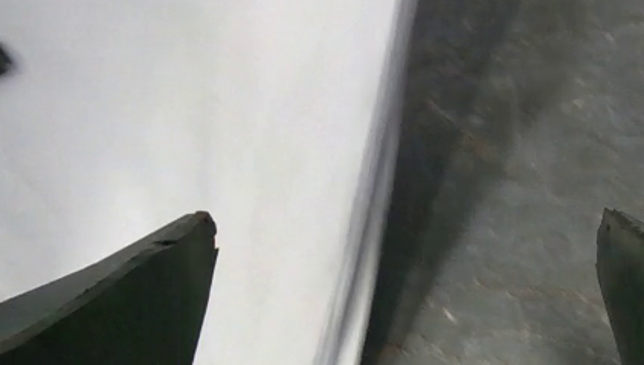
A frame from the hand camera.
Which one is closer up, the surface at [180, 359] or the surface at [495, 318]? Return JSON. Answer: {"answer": "surface at [180, 359]"}
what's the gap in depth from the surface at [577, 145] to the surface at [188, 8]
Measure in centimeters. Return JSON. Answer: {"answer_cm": 5.4}
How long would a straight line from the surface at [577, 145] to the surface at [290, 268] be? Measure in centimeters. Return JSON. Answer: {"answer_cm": 11.2}
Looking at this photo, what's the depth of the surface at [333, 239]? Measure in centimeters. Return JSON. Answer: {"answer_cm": 23.2}
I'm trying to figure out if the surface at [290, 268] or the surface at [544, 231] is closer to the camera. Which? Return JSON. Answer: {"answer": "surface at [544, 231]"}
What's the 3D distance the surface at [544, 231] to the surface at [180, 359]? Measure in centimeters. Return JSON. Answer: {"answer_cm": 11.3}
